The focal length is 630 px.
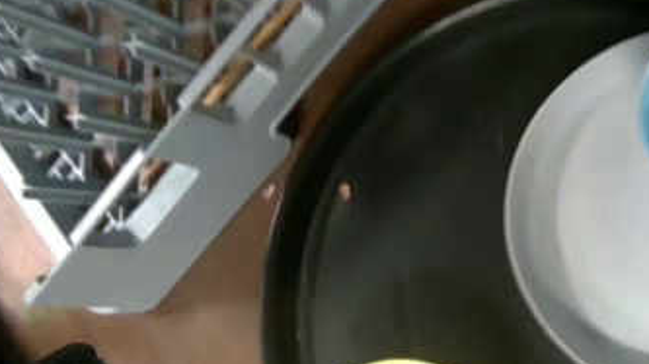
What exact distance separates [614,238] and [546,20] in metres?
0.127

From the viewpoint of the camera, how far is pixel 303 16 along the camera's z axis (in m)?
0.341

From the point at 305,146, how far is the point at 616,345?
8.16 inches

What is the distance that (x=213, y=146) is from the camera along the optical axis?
0.360 metres

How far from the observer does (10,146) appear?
0.482 metres

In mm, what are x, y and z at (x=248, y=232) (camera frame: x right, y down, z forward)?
(-47, 32, 423)

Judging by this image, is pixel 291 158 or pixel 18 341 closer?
pixel 291 158

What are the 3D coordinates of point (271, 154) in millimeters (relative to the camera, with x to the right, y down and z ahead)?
(-31, -17, 403)

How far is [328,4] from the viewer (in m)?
0.338

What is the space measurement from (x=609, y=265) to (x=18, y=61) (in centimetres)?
44.5

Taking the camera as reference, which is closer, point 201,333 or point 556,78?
point 556,78

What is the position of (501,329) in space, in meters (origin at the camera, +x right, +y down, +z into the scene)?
(0.098, 0.081, 0.342)

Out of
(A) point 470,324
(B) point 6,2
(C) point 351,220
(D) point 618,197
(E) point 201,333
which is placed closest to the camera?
(D) point 618,197

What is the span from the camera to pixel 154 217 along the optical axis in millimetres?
378

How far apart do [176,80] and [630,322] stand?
12.45 inches

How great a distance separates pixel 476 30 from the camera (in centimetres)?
35.5

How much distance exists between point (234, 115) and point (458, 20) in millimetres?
138

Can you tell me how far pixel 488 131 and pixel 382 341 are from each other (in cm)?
13.7

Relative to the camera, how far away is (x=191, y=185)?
0.372m

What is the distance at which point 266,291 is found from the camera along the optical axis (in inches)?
15.33

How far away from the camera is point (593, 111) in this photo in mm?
324

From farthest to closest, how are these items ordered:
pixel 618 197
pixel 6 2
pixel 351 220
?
1. pixel 6 2
2. pixel 351 220
3. pixel 618 197

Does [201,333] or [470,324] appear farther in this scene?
[201,333]
